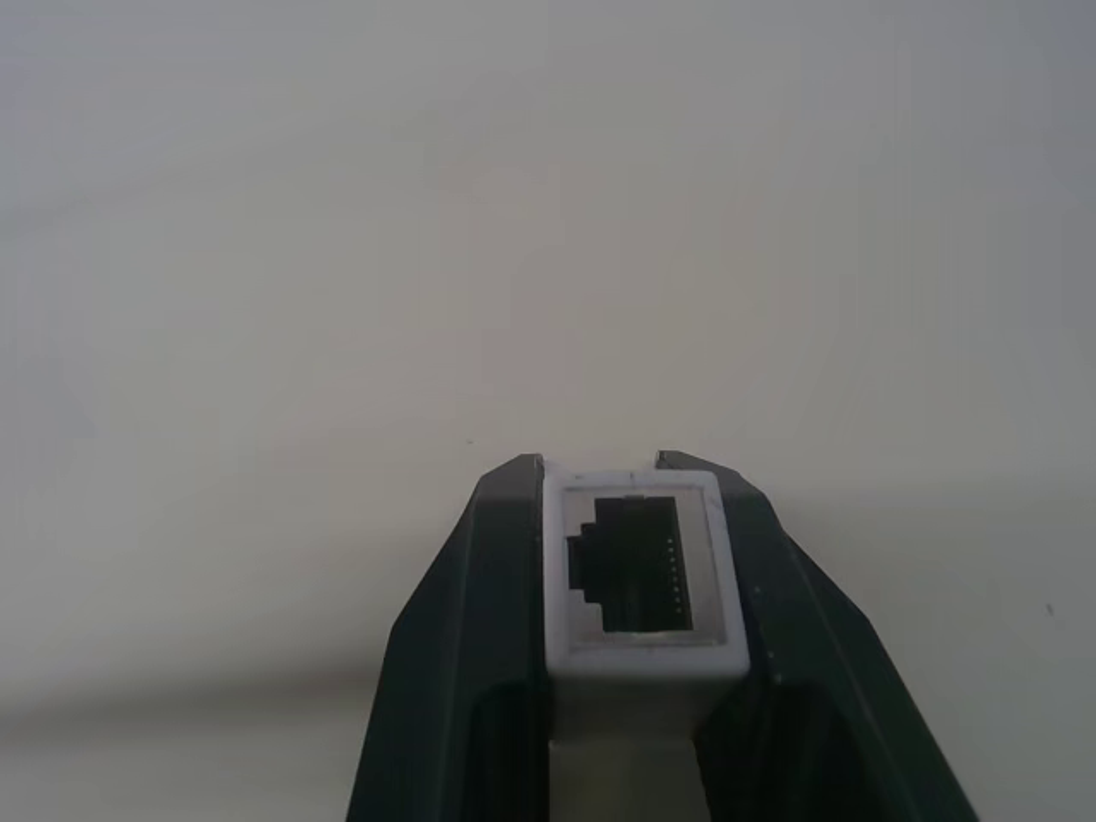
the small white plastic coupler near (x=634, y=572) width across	1.9 cm.
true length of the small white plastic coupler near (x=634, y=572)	2.9 cm.
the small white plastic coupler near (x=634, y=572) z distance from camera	7.0 cm.
